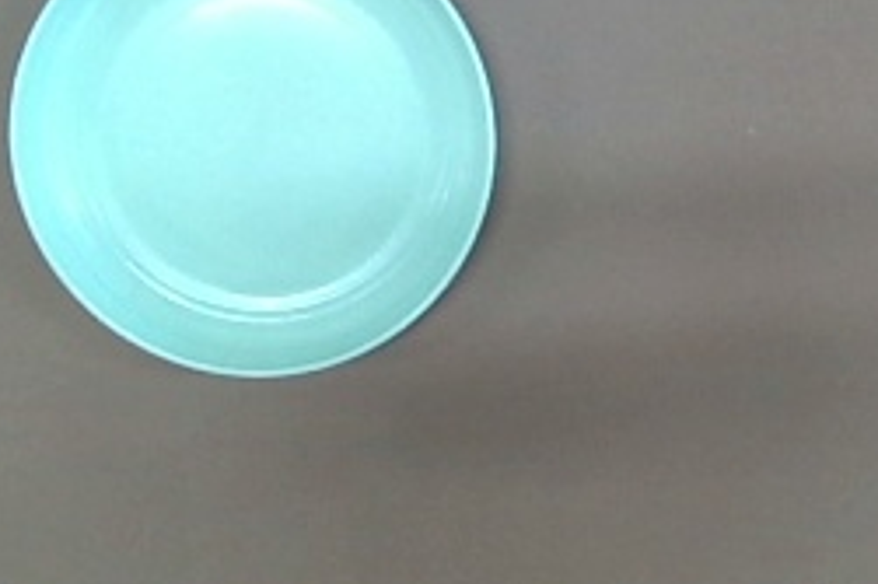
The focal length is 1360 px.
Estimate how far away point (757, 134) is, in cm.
57.9
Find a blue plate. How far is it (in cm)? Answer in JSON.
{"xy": [250, 124], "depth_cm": 57.3}
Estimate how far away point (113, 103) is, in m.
0.57
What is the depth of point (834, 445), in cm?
59.7
